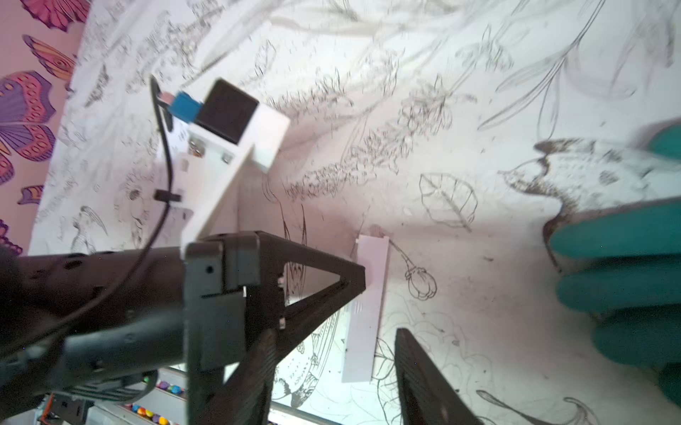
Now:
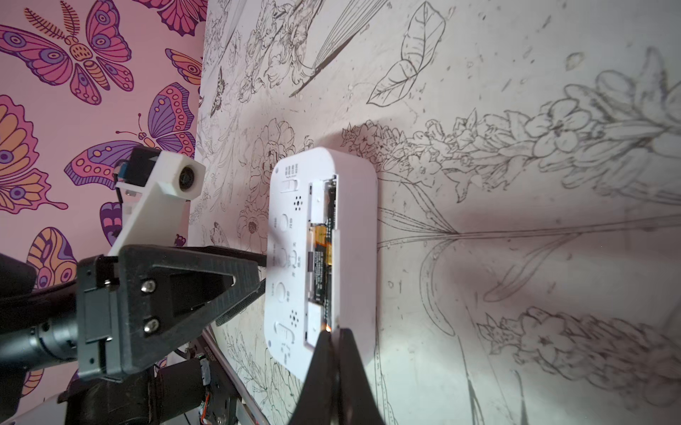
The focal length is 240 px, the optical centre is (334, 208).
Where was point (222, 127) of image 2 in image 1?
[102, 115]
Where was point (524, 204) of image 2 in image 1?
[304, 129]
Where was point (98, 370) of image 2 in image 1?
moved
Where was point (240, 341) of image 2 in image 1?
hidden
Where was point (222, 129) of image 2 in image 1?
[101, 117]
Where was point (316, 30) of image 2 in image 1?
[204, 46]
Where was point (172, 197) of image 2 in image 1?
moved
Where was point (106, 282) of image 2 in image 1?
moved
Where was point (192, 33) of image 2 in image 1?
[64, 29]
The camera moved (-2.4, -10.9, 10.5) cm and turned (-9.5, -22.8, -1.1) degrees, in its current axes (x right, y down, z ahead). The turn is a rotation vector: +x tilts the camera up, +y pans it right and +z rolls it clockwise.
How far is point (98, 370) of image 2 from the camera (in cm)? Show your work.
Same point in image 1: it moved, so can't triangulate
Depth ≈ 12.9 cm
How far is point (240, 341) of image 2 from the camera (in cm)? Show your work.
Same point in image 1: hidden, so can't triangulate
Depth ≈ 31.9 cm
